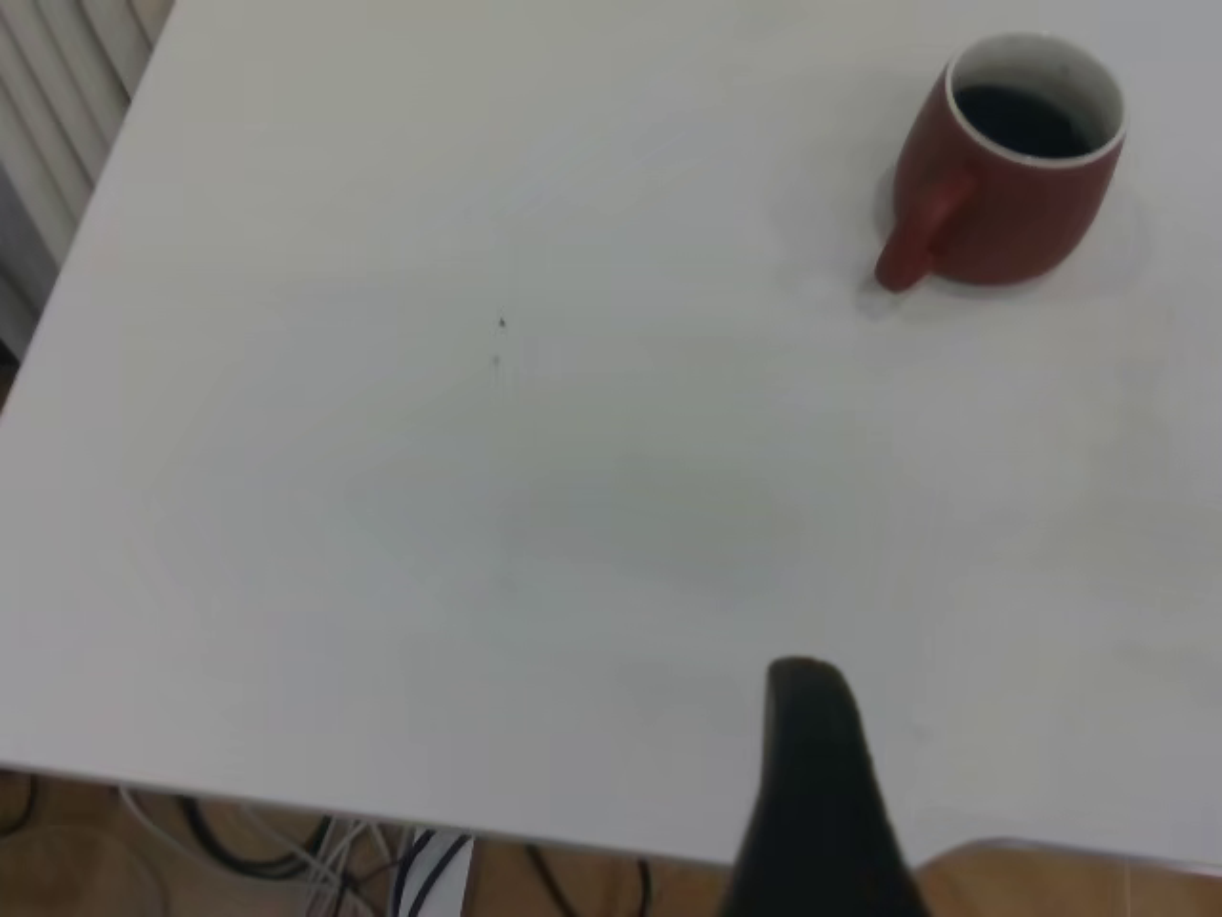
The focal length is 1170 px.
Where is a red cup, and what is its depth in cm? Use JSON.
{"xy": [986, 214], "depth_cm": 51.9}
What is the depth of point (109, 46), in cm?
70.2
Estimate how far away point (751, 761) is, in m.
0.471
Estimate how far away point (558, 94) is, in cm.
61.9
